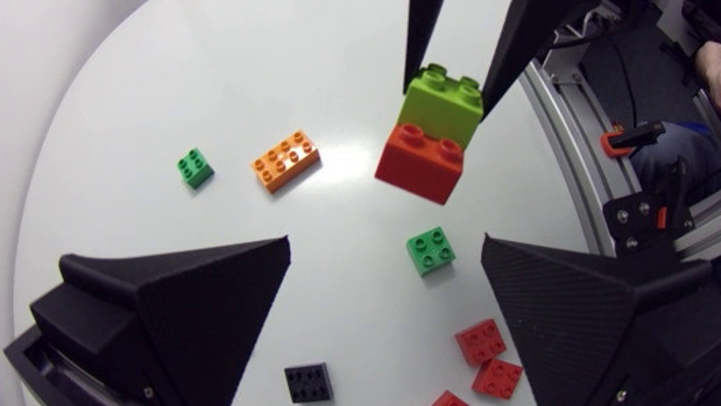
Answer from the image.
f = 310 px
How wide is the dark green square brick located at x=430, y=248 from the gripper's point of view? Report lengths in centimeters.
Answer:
It measures about 3.2 cm.
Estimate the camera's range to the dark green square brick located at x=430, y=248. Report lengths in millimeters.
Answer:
About 248 mm from the camera.
